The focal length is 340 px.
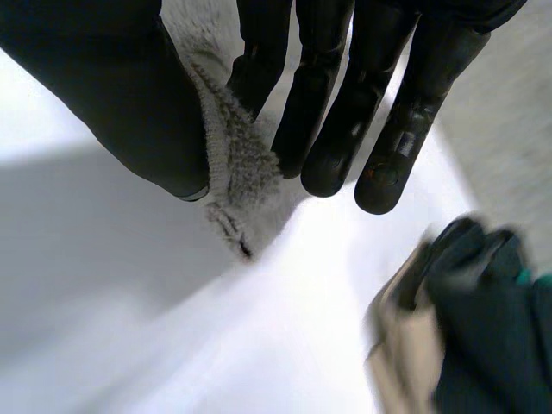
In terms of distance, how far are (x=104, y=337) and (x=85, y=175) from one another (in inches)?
3.02

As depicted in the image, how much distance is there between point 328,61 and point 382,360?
8.80 inches

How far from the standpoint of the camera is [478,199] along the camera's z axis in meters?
0.60

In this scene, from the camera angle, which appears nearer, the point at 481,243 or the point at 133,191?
the point at 133,191

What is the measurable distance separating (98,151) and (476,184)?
0.62m

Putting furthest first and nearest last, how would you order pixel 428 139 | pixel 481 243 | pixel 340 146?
pixel 428 139, pixel 481 243, pixel 340 146

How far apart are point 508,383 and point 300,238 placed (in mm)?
156

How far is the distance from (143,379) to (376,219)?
254mm

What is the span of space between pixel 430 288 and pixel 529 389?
0.09m

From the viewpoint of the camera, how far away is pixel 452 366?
9.31 inches

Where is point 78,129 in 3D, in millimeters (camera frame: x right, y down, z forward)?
(-98, -38, 170)

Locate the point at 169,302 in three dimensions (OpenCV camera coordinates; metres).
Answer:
(-0.052, 0.050, 0.172)

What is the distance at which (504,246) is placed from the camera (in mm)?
315

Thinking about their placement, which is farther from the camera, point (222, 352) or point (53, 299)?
point (222, 352)

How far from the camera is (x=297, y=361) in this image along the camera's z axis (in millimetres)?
214

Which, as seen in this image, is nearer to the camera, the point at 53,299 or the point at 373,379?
the point at 53,299

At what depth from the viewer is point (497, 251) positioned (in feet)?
0.99

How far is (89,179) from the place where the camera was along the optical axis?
0.543 ft

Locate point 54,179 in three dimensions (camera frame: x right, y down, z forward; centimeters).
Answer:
(-10.1, -1.1, 15.5)

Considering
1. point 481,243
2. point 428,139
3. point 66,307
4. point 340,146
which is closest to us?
point 340,146

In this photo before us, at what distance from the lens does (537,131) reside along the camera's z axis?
52.3cm

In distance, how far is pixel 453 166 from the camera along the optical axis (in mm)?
588

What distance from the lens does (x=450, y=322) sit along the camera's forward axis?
0.24 meters
